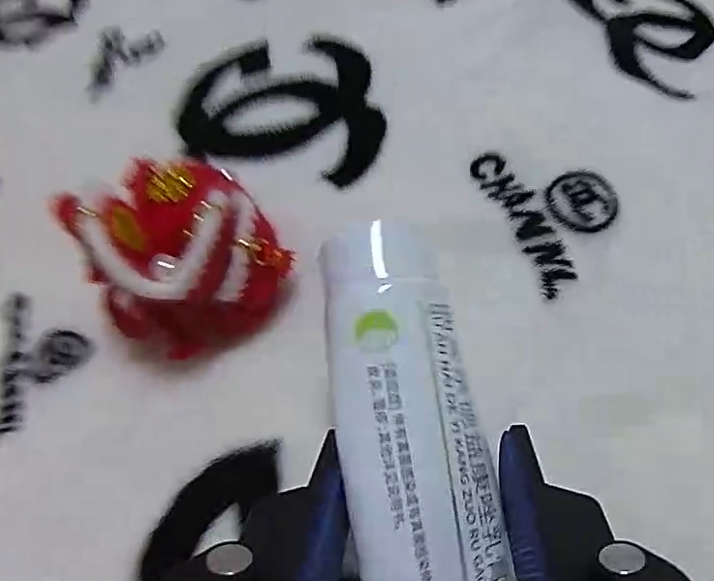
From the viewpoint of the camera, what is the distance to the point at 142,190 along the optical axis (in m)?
0.17

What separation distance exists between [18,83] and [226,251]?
253 millimetres

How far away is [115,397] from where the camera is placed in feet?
0.56

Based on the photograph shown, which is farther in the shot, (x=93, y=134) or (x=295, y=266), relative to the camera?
(x=93, y=134)

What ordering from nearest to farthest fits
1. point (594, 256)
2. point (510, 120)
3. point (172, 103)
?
point (594, 256) → point (510, 120) → point (172, 103)

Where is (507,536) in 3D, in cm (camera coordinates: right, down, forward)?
(2.6, 4.4, 9.8)

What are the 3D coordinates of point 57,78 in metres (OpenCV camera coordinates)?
(-0.178, -0.123, 0.301)

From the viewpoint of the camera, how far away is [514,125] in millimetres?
209

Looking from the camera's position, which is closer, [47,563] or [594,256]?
[47,563]

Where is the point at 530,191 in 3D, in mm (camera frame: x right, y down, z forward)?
(56, -33, 188)

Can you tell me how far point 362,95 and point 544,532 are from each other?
195mm

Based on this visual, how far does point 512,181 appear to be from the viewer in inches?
7.57

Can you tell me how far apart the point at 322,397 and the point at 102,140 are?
17.8 centimetres

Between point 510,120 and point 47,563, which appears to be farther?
point 510,120

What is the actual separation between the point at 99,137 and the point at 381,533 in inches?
9.22

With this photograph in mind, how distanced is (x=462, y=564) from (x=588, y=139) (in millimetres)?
159

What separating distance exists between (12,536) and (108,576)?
39 millimetres

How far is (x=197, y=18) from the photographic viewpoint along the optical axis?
1.035 feet

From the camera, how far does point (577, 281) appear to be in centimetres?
16.4

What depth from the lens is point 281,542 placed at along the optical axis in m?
0.09

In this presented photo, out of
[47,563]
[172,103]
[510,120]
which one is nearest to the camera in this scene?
[47,563]

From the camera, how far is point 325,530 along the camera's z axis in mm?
92

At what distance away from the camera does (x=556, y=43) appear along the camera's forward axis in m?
0.24
